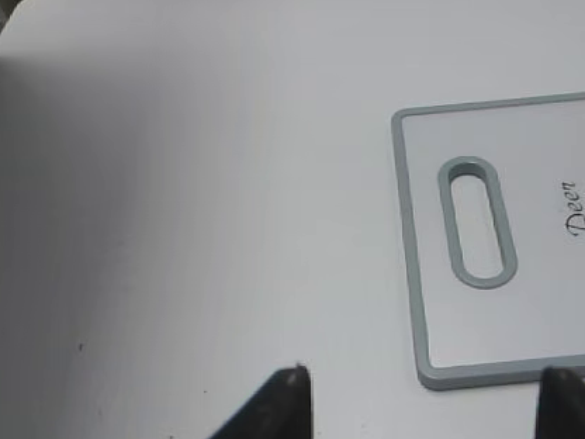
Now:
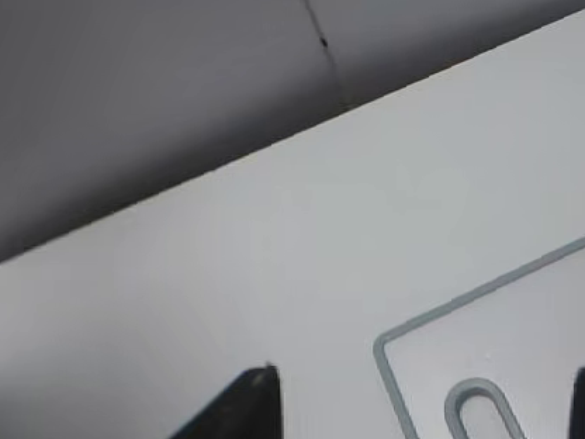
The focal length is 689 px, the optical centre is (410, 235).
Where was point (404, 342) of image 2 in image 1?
[421, 119]
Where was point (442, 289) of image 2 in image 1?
[470, 96]
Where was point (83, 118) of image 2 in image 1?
out of view
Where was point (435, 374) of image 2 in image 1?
[440, 147]
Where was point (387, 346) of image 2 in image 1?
[405, 119]
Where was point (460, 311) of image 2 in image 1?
[481, 112]
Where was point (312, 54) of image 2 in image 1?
out of view
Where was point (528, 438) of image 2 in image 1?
[505, 209]
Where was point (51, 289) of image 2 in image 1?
[124, 11]
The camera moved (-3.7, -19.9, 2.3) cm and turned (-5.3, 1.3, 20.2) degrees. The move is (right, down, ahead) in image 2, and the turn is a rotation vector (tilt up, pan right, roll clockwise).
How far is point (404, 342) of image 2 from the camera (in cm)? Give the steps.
Same point in image 1: (421, 119)
Lens distortion: small
Corrected for the turn = (421, 119) rotated by (5.3, -1.3, -20.2) degrees = (353, 60)
Shift in y = 60 - 342 = -282 px
Pixels from centre = 60 - 235 = -175 px
Depth = (focal length * move down - pixels from centre * move ahead) / shift = (689 * (-19.9) - (-175) * 2.3) / (-282) = (-13711.1 - (-402.5)) / (-282) = -13308.6 / (-282) = 47.2 cm
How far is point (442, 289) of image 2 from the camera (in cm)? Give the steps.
Same point in image 1: (470, 96)
Lens distortion: small
Corrected for the turn = (470, 96) rotated by (5.3, -1.3, -20.2) degrees = (392, 20)
Shift in y = 20 - 289 = -269 px
Pixels from centre = 20 - 235 = -215 px
Depth = (focal length * move down - pixels from centre * move ahead) / shift = (689 * (-19.9) - (-215) * 2.3) / (-269) = (-13711.1 - (-494.5)) / (-269) = -13216.6 / (-269) = 49.1 cm
